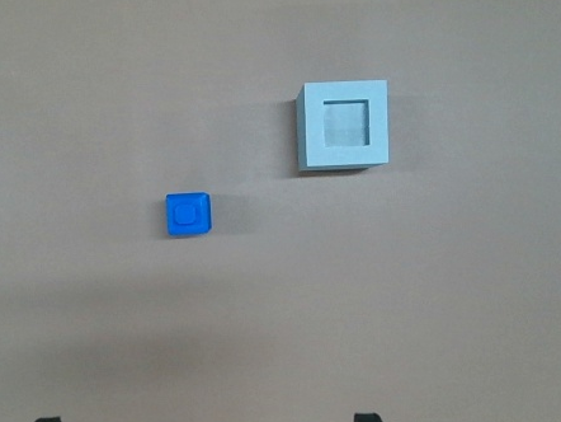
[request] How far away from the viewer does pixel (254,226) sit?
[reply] 0.620 m
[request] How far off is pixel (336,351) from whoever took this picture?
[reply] 0.629 m
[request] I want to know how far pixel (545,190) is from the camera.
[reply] 0.650 m
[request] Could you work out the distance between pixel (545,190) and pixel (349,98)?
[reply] 0.297 m
